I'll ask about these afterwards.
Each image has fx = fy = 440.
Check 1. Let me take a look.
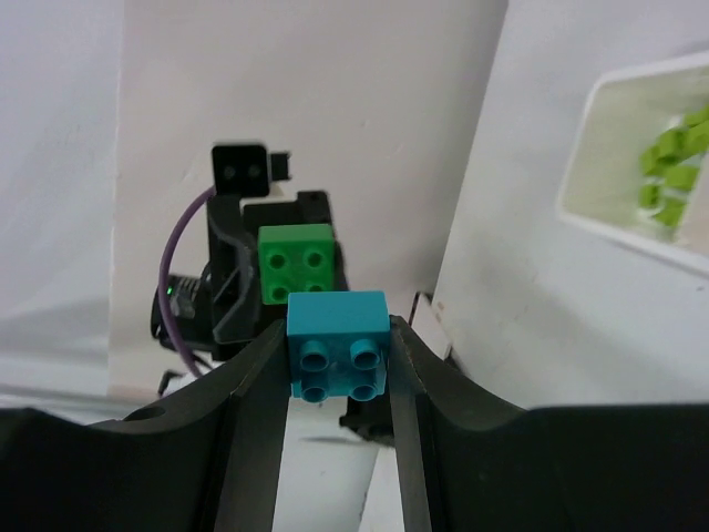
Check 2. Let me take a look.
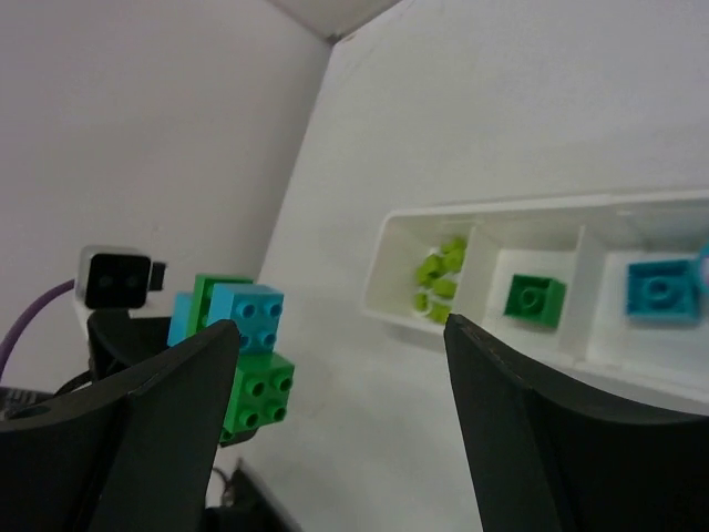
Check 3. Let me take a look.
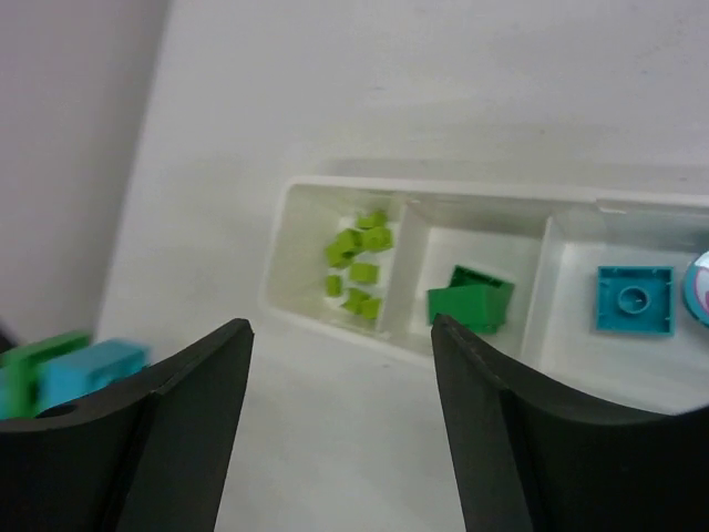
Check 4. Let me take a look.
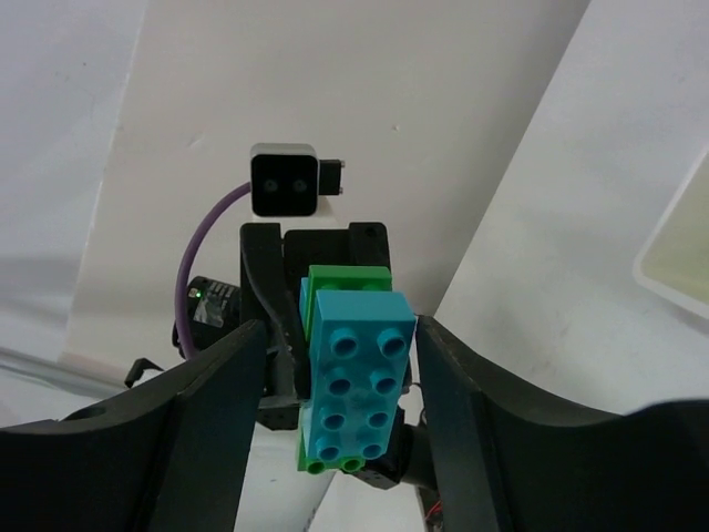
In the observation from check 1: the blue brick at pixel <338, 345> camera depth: 13.1 cm.
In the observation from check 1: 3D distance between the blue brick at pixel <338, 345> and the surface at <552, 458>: 10.0 cm.
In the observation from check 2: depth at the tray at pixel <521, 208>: 28.3 cm.
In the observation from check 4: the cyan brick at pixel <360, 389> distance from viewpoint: 15.2 cm.
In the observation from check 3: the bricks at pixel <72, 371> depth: 15.1 cm.
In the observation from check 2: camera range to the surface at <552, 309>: 28.5 cm.
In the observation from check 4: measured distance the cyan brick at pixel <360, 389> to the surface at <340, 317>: 3.0 cm.
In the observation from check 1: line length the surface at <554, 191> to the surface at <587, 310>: 13.4 cm.
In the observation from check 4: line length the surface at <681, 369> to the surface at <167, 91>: 66.3 cm.
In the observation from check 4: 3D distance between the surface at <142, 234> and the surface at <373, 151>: 38.2 cm.
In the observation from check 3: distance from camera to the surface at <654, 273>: 20.2 cm.
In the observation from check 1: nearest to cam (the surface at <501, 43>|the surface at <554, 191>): The surface at <554, 191>.
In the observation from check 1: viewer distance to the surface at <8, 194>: 74.0 cm.
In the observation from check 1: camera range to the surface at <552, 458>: 3.3 cm.
